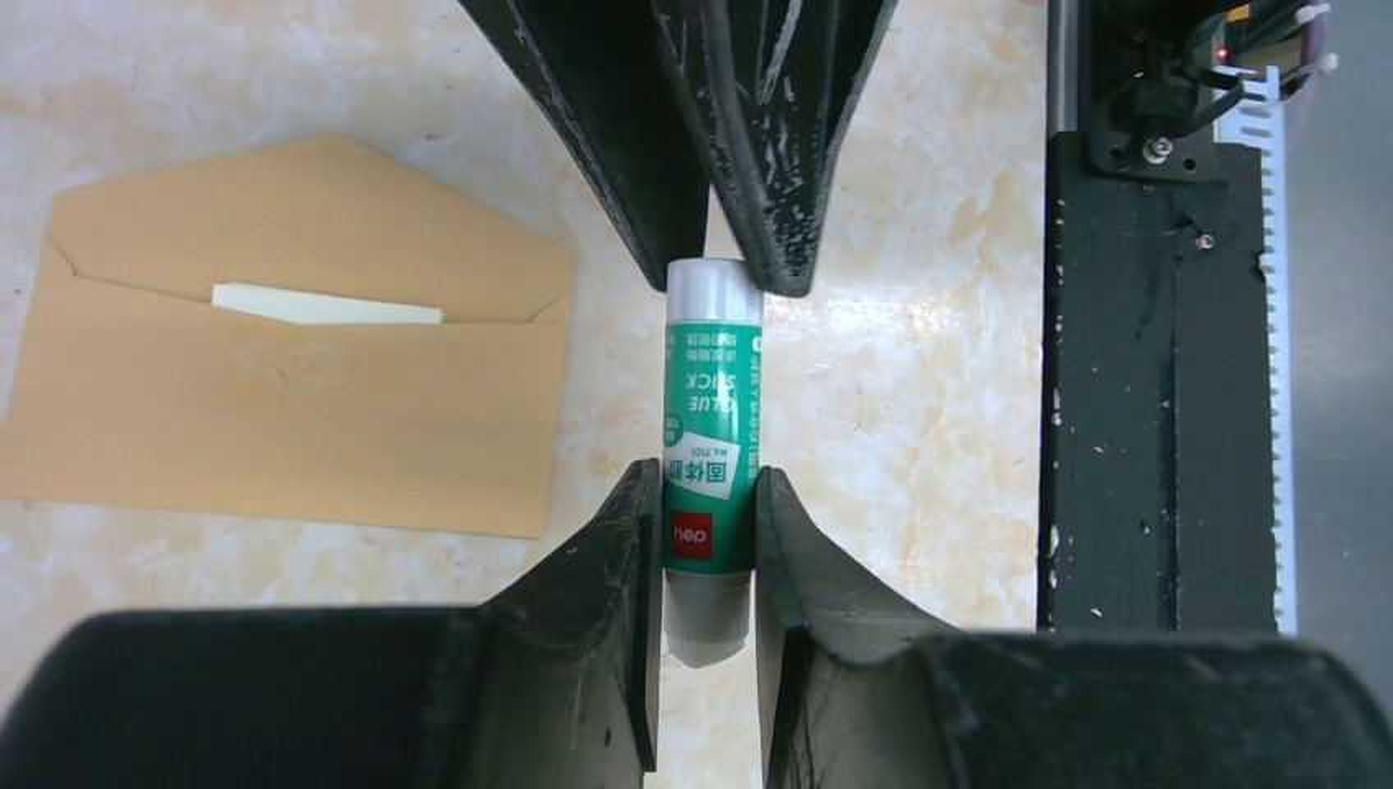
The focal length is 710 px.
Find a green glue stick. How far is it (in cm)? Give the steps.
Location: (713, 295)
Edges: (707, 665), (714, 259)
Size in the image = √((714 - 707)² + (665 - 259)²) = 406 px
Actual size ≈ 7.8 cm
Depth = focal length · actual size / size in the image = 710 · 7.8 / 406 = 13.6 cm
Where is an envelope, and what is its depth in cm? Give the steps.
Location: (196, 406)
Edges: (273, 516), (302, 140)
Size in the image = √((302 - 273)² + (516 - 140)²) = 377 px
Actual size ≈ 16.6 cm
Depth = focal length · actual size / size in the image = 710 · 16.6 / 377 = 31.3 cm
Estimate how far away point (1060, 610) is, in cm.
33.2
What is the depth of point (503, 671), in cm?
4.2
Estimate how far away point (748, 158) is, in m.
0.11
